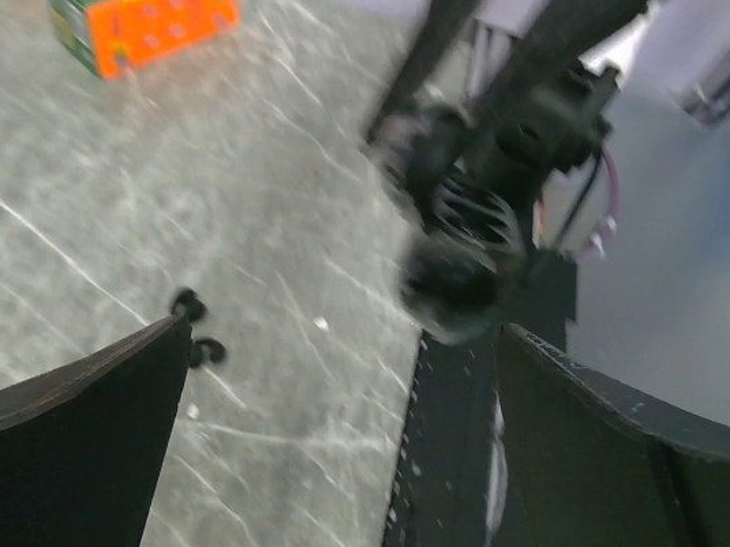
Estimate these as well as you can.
The vector from pixel (370,392) to the orange carton located at (143,2) has a length of 15.1 inches.
Along the camera's viewing axis, pixel (370,392) is 14.6 inches out.
Going straight from pixel (122,172) to pixel (291,427) covers 9.8 inches.
